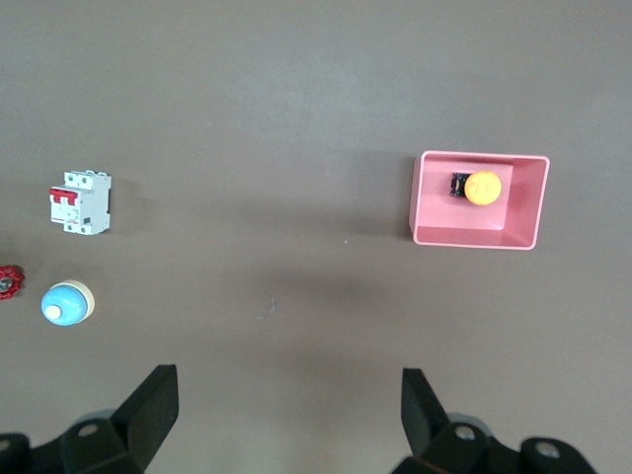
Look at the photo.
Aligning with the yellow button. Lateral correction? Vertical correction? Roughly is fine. Slide 198 mm right and 86 mm up.
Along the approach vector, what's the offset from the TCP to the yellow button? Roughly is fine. Looks like 269 mm.
